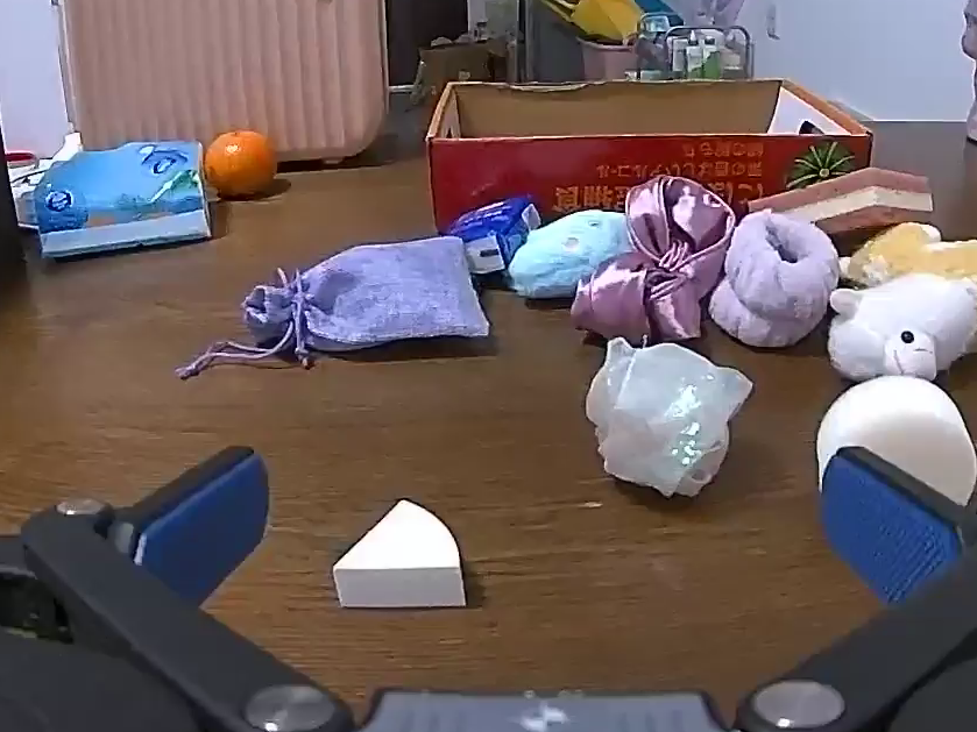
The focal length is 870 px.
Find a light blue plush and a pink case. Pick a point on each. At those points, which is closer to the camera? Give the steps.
Light blue plush: at (571, 251), depth ≈ 50.2 cm
Pink case: at (227, 34), depth ≈ 73.4 cm
Compare the depths: 50.2 < 73.4
Answer: light blue plush
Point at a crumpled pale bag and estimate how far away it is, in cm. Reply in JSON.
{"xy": [664, 412], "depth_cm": 31.9}
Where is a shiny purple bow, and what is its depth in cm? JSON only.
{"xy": [658, 272], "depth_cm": 45.7}
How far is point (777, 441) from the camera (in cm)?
37.3
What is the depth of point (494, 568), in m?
0.302
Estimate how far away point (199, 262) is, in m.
0.584
